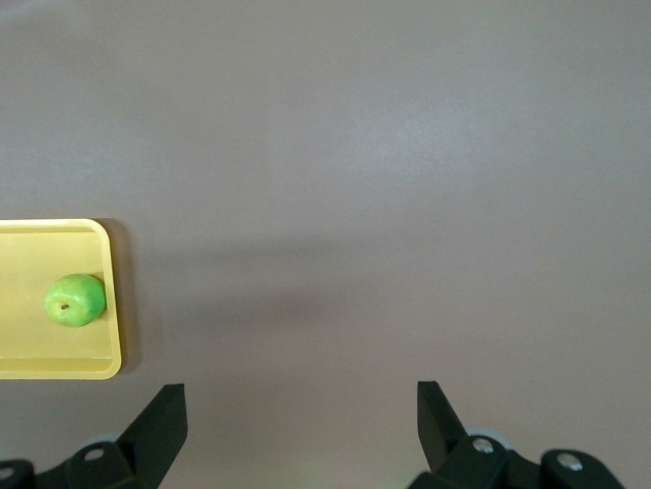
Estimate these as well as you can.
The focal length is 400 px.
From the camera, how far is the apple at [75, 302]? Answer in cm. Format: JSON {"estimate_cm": 57.8}
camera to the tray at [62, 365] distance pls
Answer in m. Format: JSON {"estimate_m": 0.654}
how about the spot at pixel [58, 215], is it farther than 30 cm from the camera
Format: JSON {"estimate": true}
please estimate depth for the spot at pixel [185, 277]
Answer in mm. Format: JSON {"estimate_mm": 637}
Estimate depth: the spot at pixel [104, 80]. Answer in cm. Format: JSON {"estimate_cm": 59.8}
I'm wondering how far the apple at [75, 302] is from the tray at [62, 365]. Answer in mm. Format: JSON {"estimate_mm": 156}
